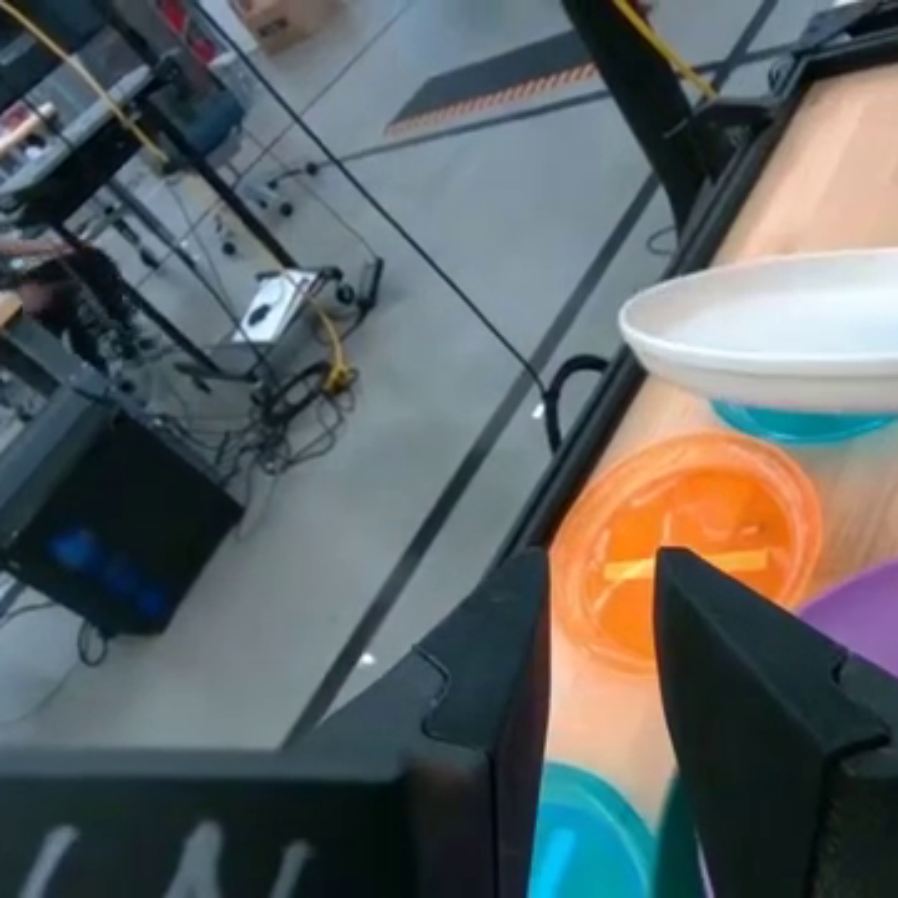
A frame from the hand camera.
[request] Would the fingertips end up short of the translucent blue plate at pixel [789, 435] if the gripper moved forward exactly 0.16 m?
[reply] Yes.
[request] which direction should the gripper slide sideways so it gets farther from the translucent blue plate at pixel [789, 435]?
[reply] Left.
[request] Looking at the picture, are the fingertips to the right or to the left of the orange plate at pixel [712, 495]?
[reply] Left.
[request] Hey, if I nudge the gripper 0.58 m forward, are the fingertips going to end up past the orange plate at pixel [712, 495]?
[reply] Yes.
